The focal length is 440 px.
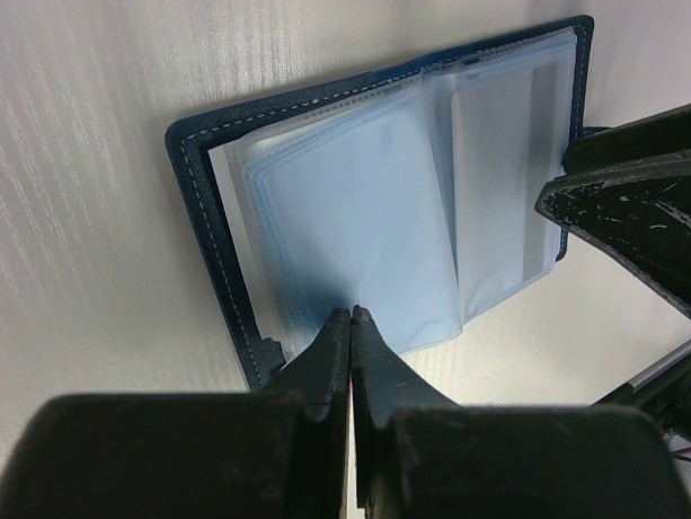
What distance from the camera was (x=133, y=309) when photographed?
4.55 inches

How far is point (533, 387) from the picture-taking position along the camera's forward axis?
255 mm

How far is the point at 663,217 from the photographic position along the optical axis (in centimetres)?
12.6

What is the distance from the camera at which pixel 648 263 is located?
13.5 centimetres

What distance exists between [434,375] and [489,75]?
0.413ft

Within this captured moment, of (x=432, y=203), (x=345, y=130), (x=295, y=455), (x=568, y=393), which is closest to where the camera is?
(x=295, y=455)

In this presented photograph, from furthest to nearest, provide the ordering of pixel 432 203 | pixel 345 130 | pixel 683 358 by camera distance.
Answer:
pixel 683 358
pixel 432 203
pixel 345 130

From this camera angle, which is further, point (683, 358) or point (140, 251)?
point (683, 358)

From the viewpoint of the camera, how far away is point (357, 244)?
0.139 m

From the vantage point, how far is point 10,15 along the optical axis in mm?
83

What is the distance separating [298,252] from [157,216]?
4.0cm

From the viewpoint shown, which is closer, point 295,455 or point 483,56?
point 295,455

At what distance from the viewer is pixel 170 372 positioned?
128 mm

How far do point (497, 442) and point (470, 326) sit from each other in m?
0.174

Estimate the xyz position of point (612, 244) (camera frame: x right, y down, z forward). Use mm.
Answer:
(86, -5, 140)

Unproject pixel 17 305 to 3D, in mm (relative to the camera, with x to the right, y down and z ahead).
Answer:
(-76, 11, 101)

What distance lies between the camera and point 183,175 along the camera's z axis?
0.107 metres

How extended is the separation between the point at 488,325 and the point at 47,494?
197 mm

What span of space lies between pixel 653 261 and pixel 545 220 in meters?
0.051

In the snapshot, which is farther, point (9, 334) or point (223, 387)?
point (223, 387)

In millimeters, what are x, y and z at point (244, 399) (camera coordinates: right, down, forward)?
(-8, 11, 34)

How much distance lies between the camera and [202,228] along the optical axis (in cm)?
11.3

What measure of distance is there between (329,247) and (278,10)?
0.211 ft
